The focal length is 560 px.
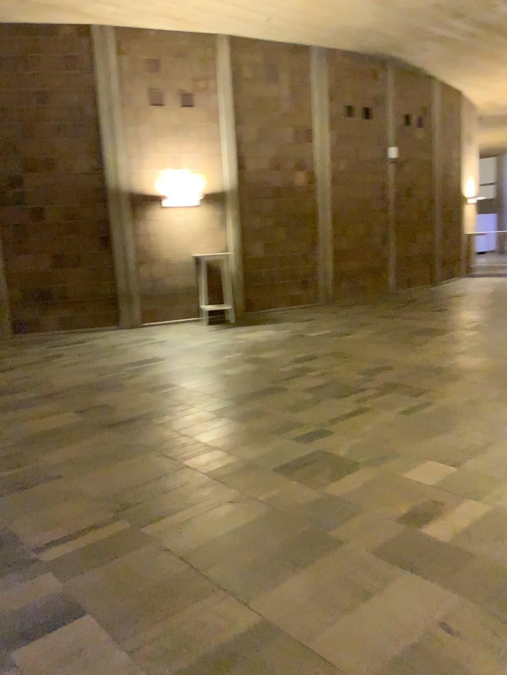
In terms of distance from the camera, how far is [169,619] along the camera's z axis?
6.76 feet

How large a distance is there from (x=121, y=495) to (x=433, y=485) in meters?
1.69

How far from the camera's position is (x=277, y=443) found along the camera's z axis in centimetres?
375

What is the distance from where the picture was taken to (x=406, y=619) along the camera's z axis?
1.98 m

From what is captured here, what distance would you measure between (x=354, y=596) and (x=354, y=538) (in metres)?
0.42

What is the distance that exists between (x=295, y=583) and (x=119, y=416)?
102 inches

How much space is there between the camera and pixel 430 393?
15.3ft

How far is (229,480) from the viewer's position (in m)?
3.21

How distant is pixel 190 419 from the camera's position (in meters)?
4.32

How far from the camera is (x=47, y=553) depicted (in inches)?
99.8

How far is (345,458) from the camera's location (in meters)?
3.42

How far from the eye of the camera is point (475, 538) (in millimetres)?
2480

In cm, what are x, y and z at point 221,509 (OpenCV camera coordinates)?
(-16, 92, 288)

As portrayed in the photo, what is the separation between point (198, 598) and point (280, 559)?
405mm

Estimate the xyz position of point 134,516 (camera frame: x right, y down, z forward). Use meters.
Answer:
(-0.59, 0.94, 2.84)

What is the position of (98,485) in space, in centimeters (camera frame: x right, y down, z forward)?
(-89, 89, 323)
